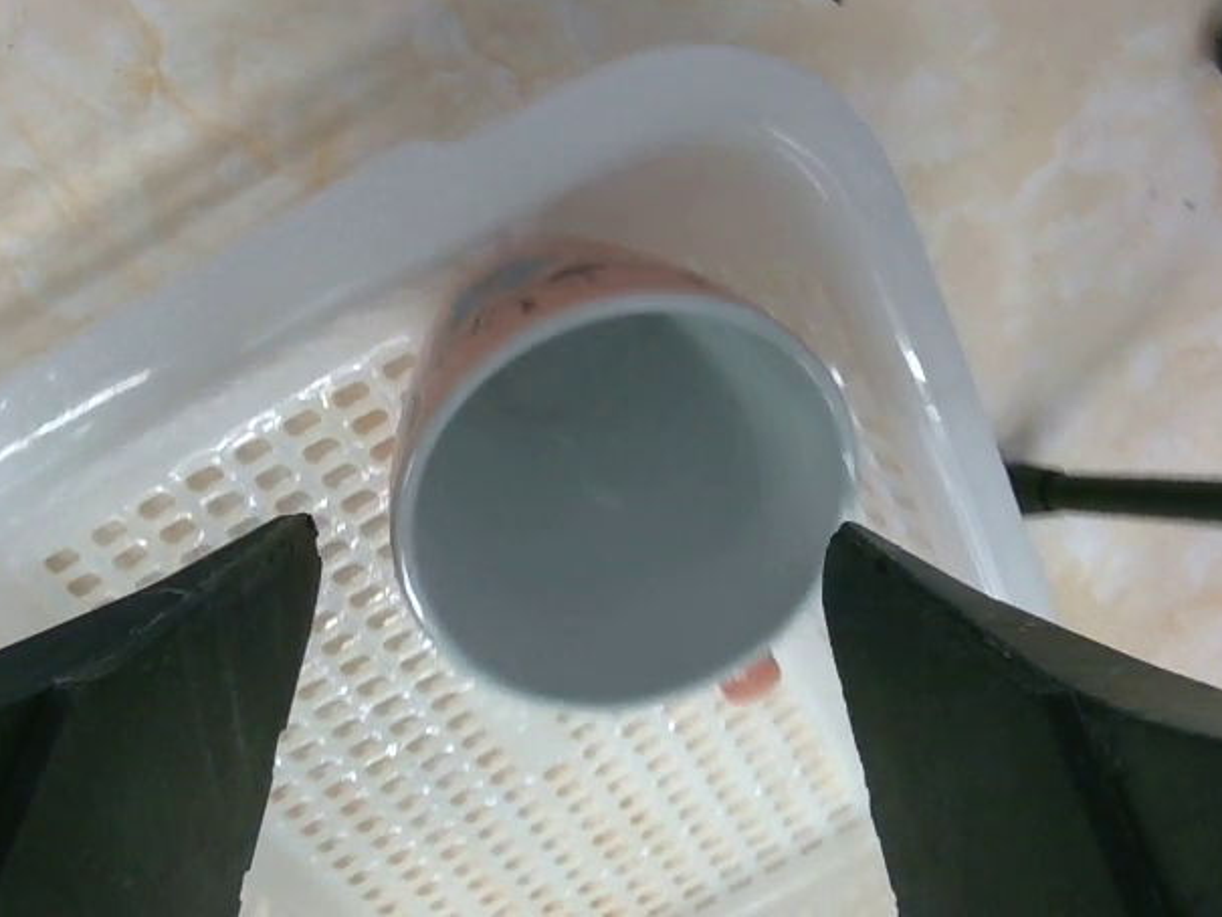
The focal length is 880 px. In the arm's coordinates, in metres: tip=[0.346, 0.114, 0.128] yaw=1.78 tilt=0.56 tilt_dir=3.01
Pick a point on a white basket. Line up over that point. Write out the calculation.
White basket: pixel (467, 800)
Where the gripper would land: (483, 374)
Error right in the picture ≈ -0.010 m
Error up in the picture ≈ -0.152 m
Picture right, in the arm's axes = (cos(yaw), sin(yaw)) = (cos(1.78), sin(1.78)) = (-0.208, 0.978)
Picture up, in the arm's axes = (-sin(yaw), cos(yaw)) = (-0.978, -0.208)
Move = error right × picture right + error up × picture up = -0.010 × (-0.208, 0.978) + (-0.152) × (-0.978, -0.208) = (0.151, 0.022) m
Target = tip + move = (0.346, 0.114) + (0.151, 0.022) = (0.497, 0.136) m
Length of the move = √(0.151² + 0.022²) = 0.153 m
Already lined up (within 0.02 m)? 0.153 ≥ 0.02, so no
